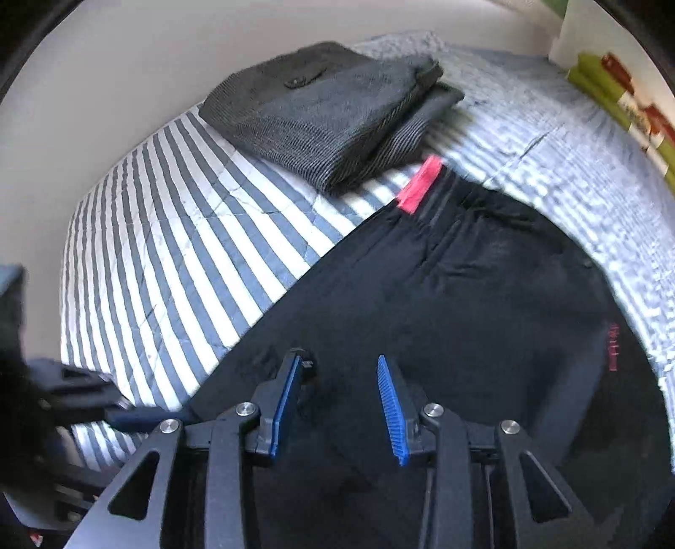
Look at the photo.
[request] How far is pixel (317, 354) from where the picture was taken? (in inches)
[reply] 5.6 in
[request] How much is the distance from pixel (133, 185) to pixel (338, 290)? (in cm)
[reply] 31.5 cm
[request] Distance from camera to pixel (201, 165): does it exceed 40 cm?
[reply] Nope
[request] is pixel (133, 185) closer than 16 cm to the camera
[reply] Nope
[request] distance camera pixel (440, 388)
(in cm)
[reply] 12.8 cm
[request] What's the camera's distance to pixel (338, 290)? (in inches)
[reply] 6.2 in
